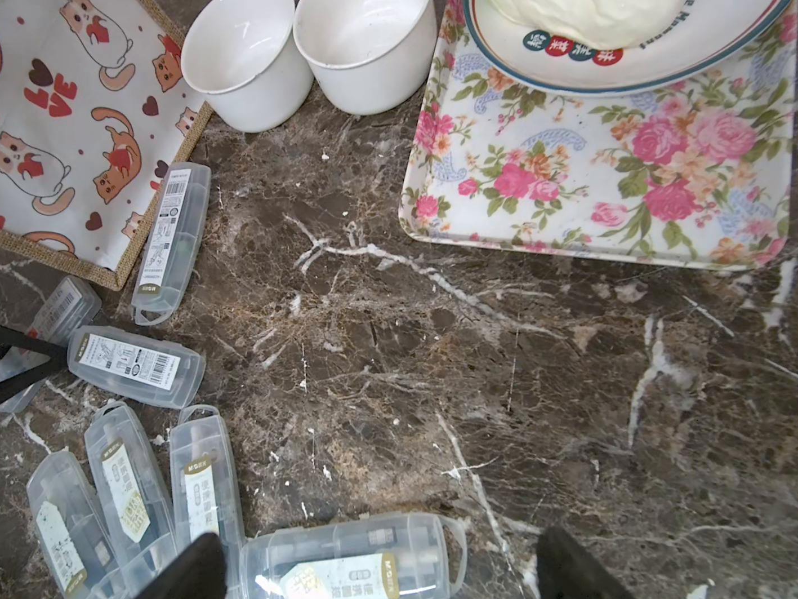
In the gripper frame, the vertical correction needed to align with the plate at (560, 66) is 12.5 cm up.
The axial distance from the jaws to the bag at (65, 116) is 25.2 cm.
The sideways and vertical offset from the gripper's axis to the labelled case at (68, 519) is 23.6 cm to the left and 15.5 cm down.
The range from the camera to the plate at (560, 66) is 26.0 cm.
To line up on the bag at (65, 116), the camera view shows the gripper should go up.
